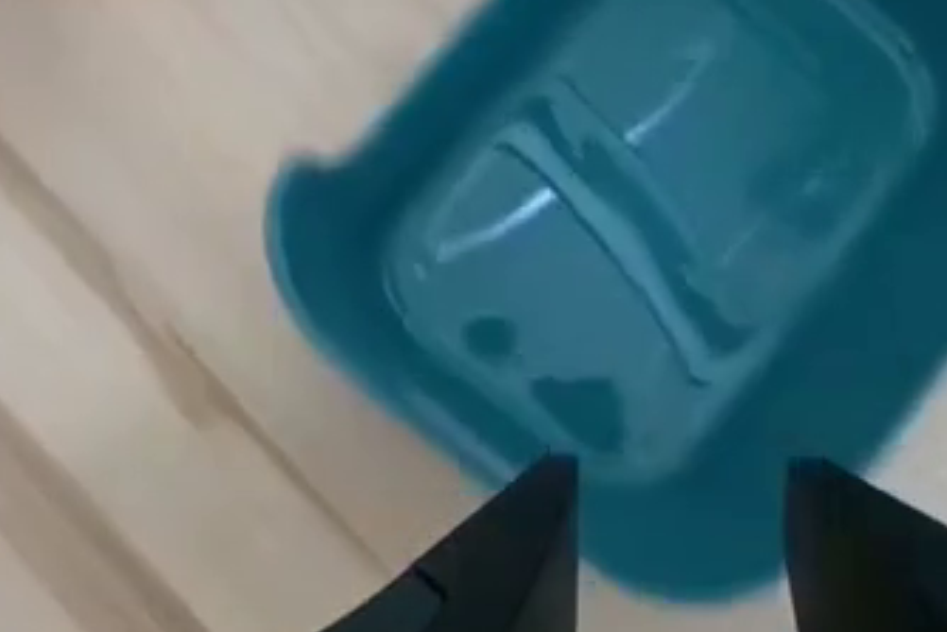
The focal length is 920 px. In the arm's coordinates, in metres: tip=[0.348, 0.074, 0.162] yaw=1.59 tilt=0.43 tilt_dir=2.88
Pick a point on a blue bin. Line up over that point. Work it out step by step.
Blue bin: at (826, 66)
Spot straight below the gripper: (564, 416)
Gap right in the image: about 0.084 m
Gap up in the image: about 0.112 m
Image right, in the arm's axes = (cos(yaw), sin(yaw)) = (cos(1.59), sin(1.59)) = (-0.019, 1.000)
Image up, in the arm's axes = (-sin(yaw), cos(yaw)) = (-1.000, -0.019)
Move = gap right * image right + gap up * image up = 0.084 * (-0.019, 1.000) + 0.112 * (-1.000, -0.019) = (-0.114, 0.082) m
Target = tip + move = (0.348, 0.074) + (-0.114, 0.082) = (0.234, 0.156) m
Length of the move = sqrt((-0.114)^2 + 0.082^2) = 0.140 m
Already lined up (within 0.02 m)? 0.140 >= 0.02, so no
